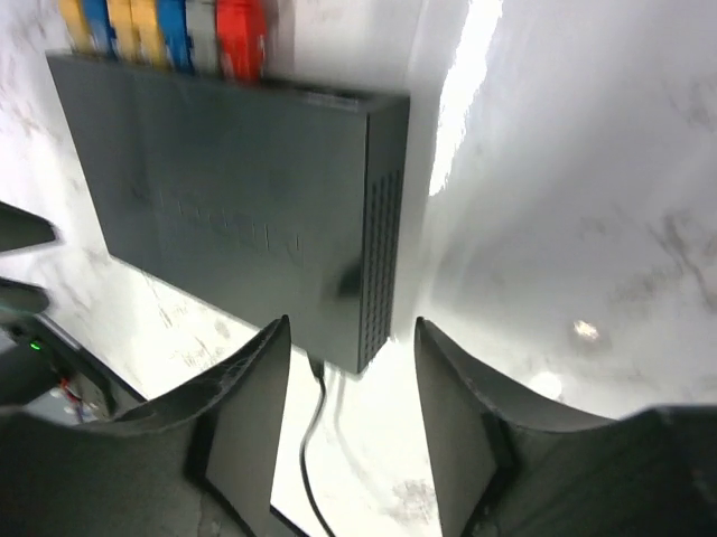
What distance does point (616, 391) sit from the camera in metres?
0.14

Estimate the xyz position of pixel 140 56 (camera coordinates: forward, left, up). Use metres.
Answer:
(0.163, 0.081, 0.080)

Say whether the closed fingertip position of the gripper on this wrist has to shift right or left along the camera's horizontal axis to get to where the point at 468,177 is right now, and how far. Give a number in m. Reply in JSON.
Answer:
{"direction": "right", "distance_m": 0.036}

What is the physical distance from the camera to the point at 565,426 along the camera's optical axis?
63 millimetres

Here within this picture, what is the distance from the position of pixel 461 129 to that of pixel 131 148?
0.13 meters

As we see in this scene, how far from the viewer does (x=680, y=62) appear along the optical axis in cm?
9.4

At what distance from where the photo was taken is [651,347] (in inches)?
4.96

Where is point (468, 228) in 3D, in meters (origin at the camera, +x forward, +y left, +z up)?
(0.140, -0.036, 0.013)

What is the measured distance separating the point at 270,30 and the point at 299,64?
0.01 metres

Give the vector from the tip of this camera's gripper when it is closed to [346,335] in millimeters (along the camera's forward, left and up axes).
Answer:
(9, 2, -3)

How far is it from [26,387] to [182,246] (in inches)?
14.68

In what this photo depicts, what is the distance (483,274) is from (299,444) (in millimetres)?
185

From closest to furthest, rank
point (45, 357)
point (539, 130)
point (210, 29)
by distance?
point (539, 130) < point (210, 29) < point (45, 357)

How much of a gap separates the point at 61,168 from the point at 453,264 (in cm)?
26.3

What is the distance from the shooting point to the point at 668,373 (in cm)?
12.7

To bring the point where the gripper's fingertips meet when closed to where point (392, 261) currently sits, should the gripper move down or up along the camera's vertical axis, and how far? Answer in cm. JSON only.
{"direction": "up", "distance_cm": 2.4}

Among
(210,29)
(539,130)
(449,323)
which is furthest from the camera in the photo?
(449,323)

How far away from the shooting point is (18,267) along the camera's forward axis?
1.391 ft

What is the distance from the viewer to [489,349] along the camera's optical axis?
0.16 metres

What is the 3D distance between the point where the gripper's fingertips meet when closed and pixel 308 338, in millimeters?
28

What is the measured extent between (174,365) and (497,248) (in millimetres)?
269

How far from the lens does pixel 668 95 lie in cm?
9.8

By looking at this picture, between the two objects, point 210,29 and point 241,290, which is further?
point 241,290

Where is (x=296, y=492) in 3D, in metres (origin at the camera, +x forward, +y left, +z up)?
(0.311, 0.043, -0.159)

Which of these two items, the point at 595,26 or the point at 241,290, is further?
the point at 241,290

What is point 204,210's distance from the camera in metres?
0.17
